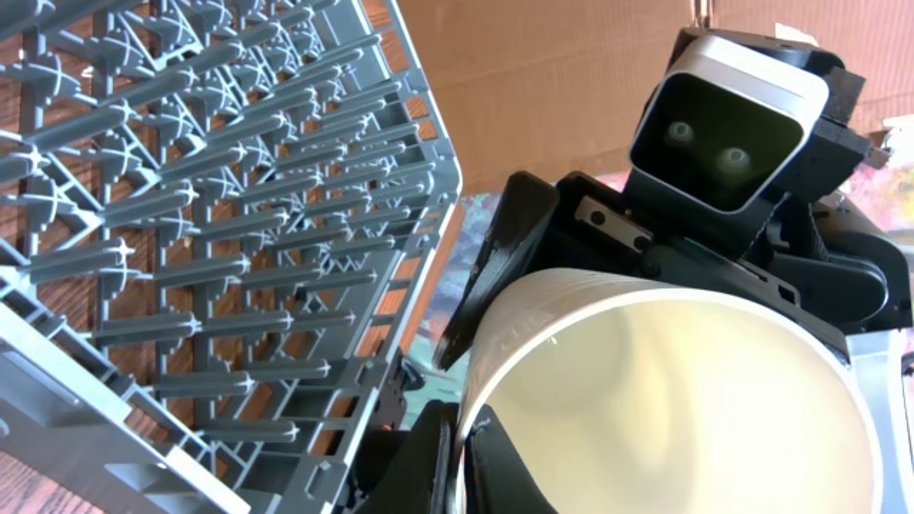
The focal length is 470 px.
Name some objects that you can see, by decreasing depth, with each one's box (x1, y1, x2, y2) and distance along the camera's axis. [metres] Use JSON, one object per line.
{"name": "brown cardboard box", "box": [400, 0, 914, 194], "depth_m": 0.736}
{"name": "gray dish rack", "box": [0, 0, 461, 513], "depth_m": 0.353}

